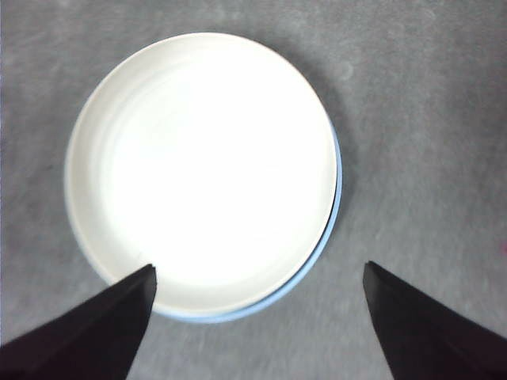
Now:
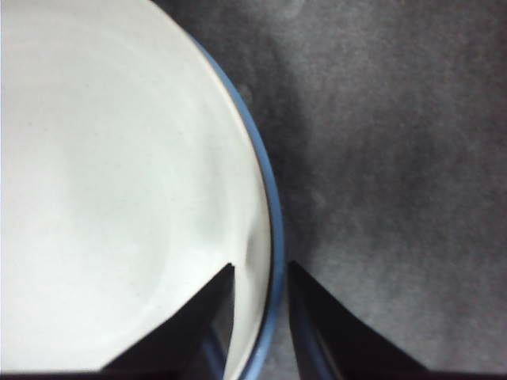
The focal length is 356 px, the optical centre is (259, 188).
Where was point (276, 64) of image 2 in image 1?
[336, 101]
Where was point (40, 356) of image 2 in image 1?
[183, 253]
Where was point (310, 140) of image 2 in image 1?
[352, 139]
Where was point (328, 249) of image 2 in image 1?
[359, 195]
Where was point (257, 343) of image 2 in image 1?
[323, 230]
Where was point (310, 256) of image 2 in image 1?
[349, 199]
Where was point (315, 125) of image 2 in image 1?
[355, 132]
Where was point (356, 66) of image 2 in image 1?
[377, 105]
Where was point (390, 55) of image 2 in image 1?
[395, 101]
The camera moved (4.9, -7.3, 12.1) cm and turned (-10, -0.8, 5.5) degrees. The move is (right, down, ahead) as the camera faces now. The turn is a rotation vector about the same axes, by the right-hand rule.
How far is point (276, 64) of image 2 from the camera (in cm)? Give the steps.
Same point in image 1: (336, 101)
Lens distortion: small
Corrected for the turn = (336, 101) rotated by (10, 0.8, -5.5) degrees = (334, 23)
Parallax in x = 334 - 276 = 58 px
Pixels from centre = 334 - 259 = 75 px
Depth = (focal length * move right - pixels from centre * move ahead) / parallax = (356 * 4.9 - 75 * 12.1) / 58 = (1744.4 - 907.5) / 58 = 836.9 / 58 = 14.4 cm
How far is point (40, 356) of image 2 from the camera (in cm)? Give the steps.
Same point in image 1: (183, 253)
Lens distortion: small
Corrected for the turn = (183, 253) rotated by (10, 0.8, -5.5) degrees = (193, 197)
Parallax in y = 197 - 356 = -159 px
Pixels from centre = 197 - 188 = 9 px
Depth = (focal length * move down - pixels from centre * move ahead) / parallax = (356 * (-7.3) - 9 * 12.1) / (-159) = (-2598.8 - 108.9) / (-159) = -2707.7 / (-159) = 17.0 cm
